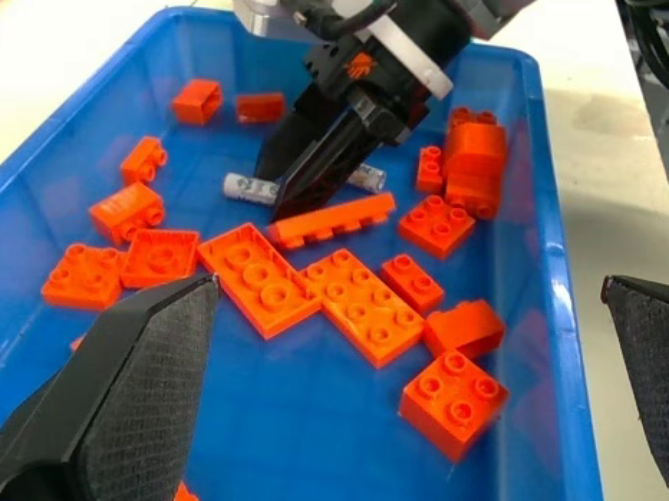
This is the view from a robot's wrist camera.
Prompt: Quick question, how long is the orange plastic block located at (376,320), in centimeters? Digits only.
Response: 5.8

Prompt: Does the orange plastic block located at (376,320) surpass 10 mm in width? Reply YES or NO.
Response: YES.

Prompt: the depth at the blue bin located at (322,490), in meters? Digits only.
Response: 0.205

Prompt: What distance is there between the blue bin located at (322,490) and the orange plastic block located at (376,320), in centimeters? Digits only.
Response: 7.3

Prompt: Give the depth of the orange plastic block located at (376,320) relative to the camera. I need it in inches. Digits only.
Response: 9.7

